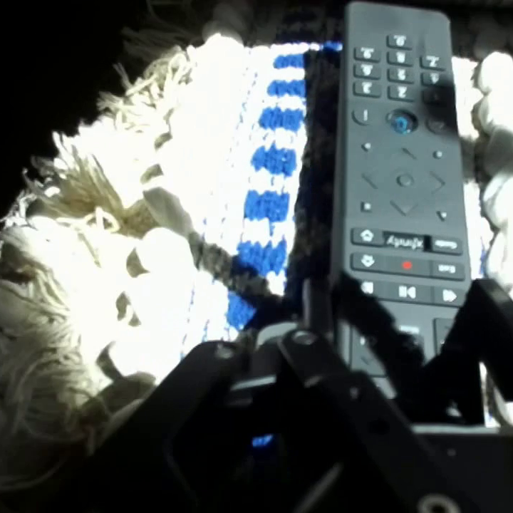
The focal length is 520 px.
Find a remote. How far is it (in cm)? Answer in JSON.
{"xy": [398, 236], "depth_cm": 17.2}
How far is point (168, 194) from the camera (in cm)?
18.7
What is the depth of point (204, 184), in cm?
19.5
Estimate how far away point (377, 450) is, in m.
0.082
